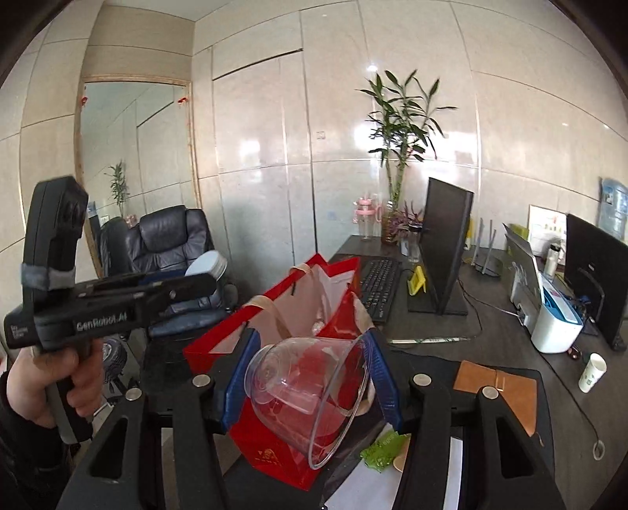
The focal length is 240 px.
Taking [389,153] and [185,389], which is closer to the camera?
[185,389]

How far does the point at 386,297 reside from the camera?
28.65 inches

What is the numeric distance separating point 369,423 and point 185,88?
234.4cm

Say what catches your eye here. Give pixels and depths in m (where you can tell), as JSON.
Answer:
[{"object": "white printer", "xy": [549, 317]}, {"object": "green wrapper", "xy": [383, 451], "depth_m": 0.293}, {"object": "clear plastic bowl", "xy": [309, 397]}, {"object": "orange notebook", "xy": [520, 394]}, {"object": "paper cup", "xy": [592, 370]}, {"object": "dark desk", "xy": [490, 337], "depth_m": 0.522}]

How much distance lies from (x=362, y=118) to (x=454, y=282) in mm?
1113

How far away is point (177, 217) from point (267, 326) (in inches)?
43.84

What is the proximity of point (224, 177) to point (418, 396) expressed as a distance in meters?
1.90

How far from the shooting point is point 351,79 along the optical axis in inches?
41.47

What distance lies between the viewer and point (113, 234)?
136.8 centimetres

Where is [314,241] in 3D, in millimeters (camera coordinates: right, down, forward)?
(37, -204, 1604)

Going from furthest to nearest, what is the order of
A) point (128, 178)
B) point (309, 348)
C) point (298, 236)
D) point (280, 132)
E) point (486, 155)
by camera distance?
point (128, 178) → point (298, 236) → point (280, 132) → point (486, 155) → point (309, 348)

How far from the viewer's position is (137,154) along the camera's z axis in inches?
76.66

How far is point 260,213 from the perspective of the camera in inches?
65.96

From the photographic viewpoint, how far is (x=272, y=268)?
1843 mm

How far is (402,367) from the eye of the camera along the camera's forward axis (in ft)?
0.27

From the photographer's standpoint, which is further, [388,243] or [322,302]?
[388,243]

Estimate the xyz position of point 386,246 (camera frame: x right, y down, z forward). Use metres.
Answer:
(0.415, -0.135, 1.248)

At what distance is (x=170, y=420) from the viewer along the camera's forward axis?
6.0 cm
